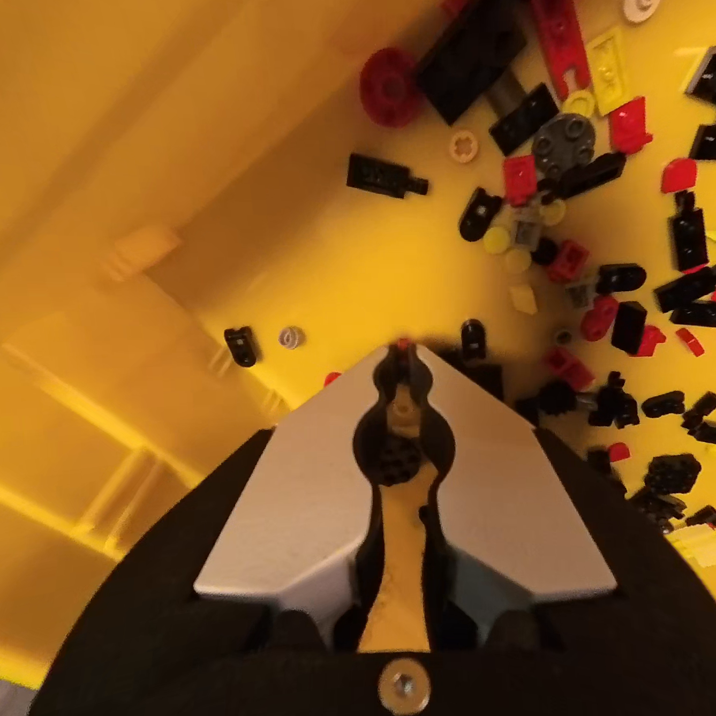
viewer distance to the spot at column 562, row 4 (cm) = 9.9
the spot at column 278, row 584 depth value (cm) = 6.4
the spot at column 641, row 129 distance from viewpoint (cm) = 10.8
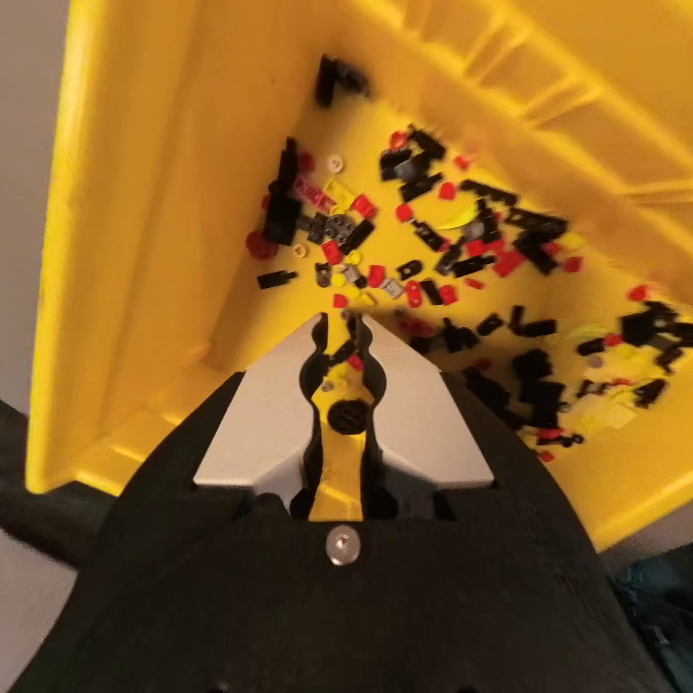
viewer distance to the spot at column 8, row 68 (cm) = 14.3
the spot at column 462, row 191 depth value (cm) = 14.9
the spot at column 54, row 414 distance from viewpoint (cm) = 10.2
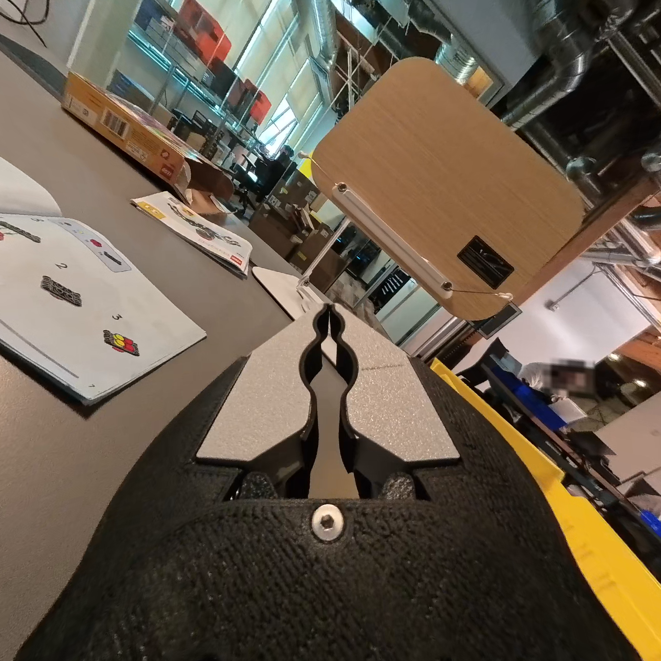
viewer distance to the spot at column 327, row 635 (cm) = 3.8
the spot at column 163, row 357 depth value (cm) = 17.9
the spot at column 507, row 384 distance from viewpoint (cm) = 217.7
